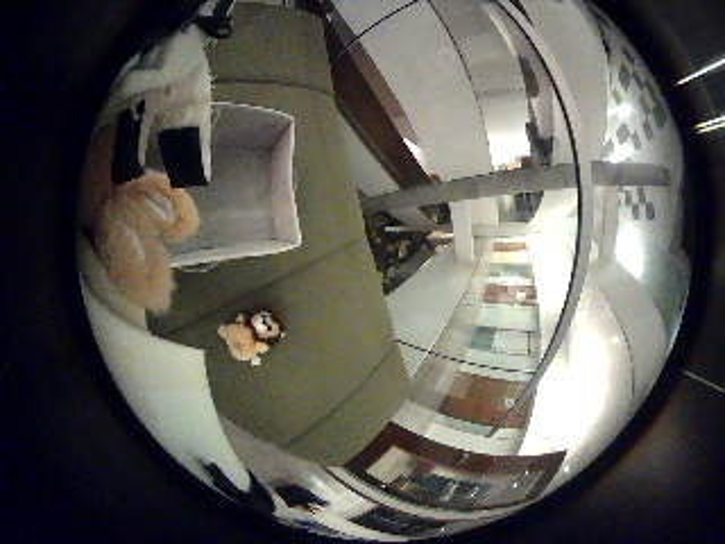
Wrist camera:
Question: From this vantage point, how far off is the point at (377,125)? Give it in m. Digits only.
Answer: 4.75

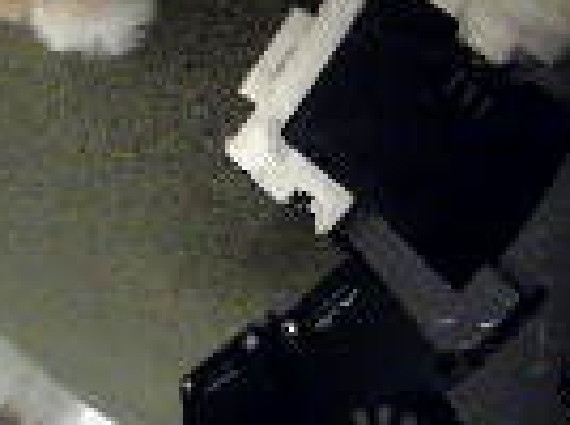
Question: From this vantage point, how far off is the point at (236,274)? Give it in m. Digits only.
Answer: 0.12

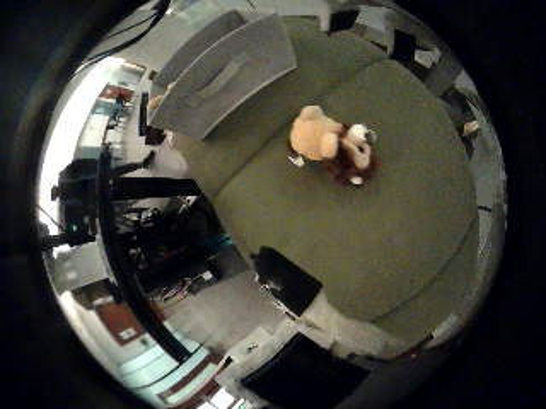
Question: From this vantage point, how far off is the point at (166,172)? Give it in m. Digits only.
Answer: 1.21

